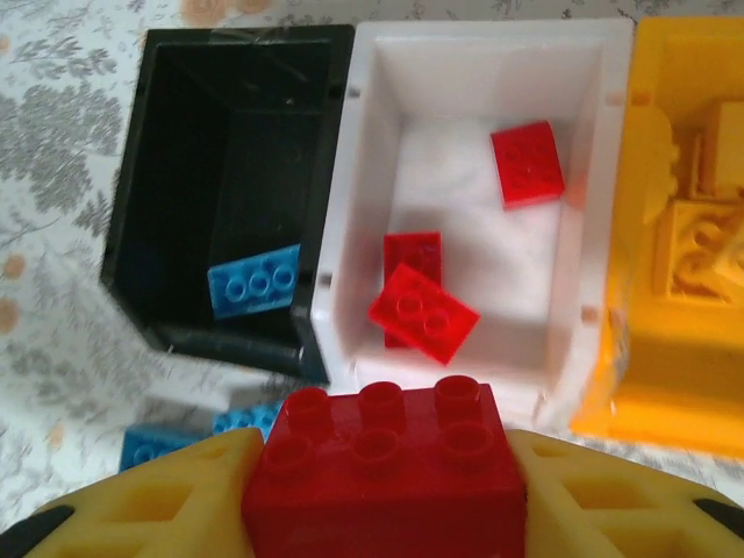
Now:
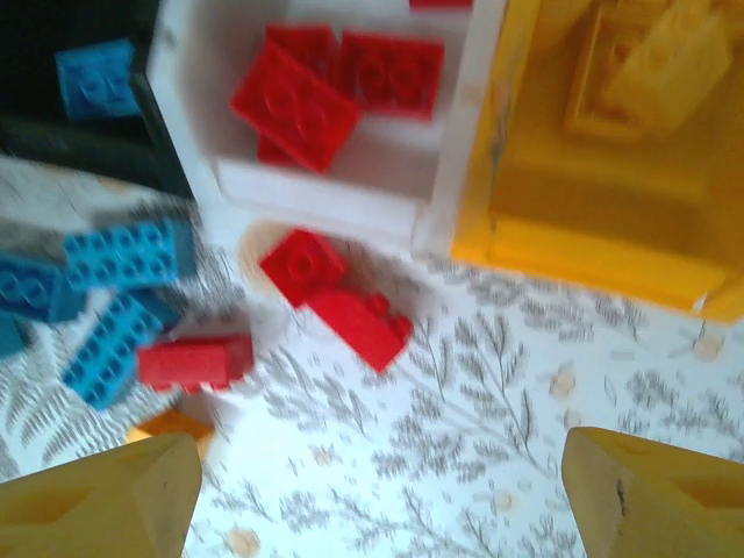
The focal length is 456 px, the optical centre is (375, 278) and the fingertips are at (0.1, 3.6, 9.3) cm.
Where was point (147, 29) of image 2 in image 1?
[310, 276]
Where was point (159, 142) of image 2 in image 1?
[308, 350]
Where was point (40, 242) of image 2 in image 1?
[184, 416]
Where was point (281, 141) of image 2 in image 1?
[409, 339]
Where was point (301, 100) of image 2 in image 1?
[427, 306]
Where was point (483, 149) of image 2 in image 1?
[606, 361]
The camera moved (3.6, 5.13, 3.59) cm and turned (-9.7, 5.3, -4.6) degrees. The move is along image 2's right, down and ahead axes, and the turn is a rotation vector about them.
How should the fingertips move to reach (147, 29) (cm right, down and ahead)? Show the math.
In image 1: (310, 276)
Lens distortion: small
With the camera's turn undone = (310, 276) rotated by (9.7, -5.3, 4.6) degrees = (268, 190)
Parallax in y = 190 − 29 = 161 px
Pixels from centre = 190 − 278 = -88 px
Depth = (focal length × move down − pixels from centre × move ahead) ÷ parallax = (456 × 5.13 − (-88) × 3.59) ÷ 161 = (2339.28 − (-315.92)) ÷ 161 = 2655.2 ÷ 161 = 16.5 cm
Right of the camera ≈ -8.4 cm
Down from the camera ≈ -9.2 cm
Offset = (right, down, depth) − fingertips = (-8.4, -9.2, 16.5) − (0.1, 3.6, 9.3) = (-8.5, -12.8, 7.2) cm
Is that point where the fingertips would close? no
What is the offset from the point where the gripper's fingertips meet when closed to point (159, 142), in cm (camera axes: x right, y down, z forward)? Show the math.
In image 1: (308, 350)
Lens distortion: small
With the camera's turn undone = (308, 350) rotated by (9.7, -5.3, 4.6) degrees = (263, 266)
Parallax in y = 266 − 142 = 124 px
Pixels from centre = 266 − 278 = -12 px
Depth = (focal length × move down − pixels from centre × move ahead) ÷ parallax = (456 × 5.13 − (-12) × 3.59) ÷ 124 = (2339.28 − (-43.08)) ÷ 124 = 2382.36 ÷ 124 = 19.2 cm
Right of the camera = (x − centre x) × depth ÷ focal length = (159 − 375) × 19.2 ÷ 456 = -9.1 cm
Down from the camera = (y − centre y) × depth ÷ focal length = (142 − 278) × 19.2 ÷ 456 = -5.7 cm
Offset = (right, down, depth) − fingertips = (-9.1, -5.7, 19.2) − (0.1, 3.6, 9.3) = (-9.2, -9.3, 9.9) cm
Is that point where the fingertips would close? no
